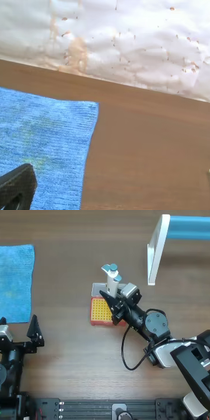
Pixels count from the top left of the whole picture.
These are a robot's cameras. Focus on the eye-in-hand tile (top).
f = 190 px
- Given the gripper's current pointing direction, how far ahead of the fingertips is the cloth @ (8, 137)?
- ~0.178 metres
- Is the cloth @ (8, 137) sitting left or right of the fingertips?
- left
